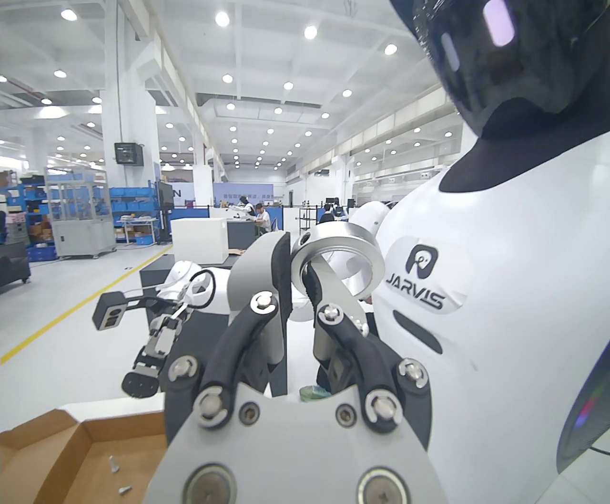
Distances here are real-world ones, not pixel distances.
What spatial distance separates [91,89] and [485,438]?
853.2 centimetres

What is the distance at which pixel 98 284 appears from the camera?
3.482 metres

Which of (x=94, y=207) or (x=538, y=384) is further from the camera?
(x=94, y=207)

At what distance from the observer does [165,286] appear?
18.81 inches

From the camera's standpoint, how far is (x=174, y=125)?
704.5 centimetres

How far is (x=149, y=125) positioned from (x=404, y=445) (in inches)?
292.14

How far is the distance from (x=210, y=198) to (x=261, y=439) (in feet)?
25.674

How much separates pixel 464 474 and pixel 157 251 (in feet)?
21.450

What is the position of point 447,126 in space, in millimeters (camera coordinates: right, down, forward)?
(4015, -3446, 5875)

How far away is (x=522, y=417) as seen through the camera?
150 millimetres

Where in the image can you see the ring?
(338, 260)

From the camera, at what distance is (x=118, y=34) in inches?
172.41

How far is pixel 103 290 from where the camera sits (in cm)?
327.5

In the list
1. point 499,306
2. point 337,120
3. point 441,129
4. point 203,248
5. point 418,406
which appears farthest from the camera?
point 337,120

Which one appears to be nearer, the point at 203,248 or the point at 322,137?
the point at 203,248

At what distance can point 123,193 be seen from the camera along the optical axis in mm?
5479

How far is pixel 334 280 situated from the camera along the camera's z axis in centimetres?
10.9

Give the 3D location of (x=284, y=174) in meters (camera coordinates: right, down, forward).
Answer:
(-0.420, -2.662, 7.489)
